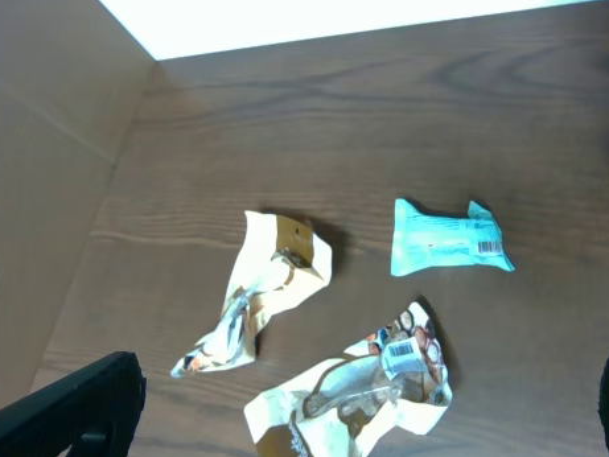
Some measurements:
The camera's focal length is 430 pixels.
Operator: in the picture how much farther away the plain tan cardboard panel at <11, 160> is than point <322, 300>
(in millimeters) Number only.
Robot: 100
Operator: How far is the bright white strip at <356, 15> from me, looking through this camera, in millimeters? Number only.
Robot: 623
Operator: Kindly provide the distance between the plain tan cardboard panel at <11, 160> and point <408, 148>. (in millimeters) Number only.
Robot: 521
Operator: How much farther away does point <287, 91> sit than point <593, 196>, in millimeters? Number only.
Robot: 234
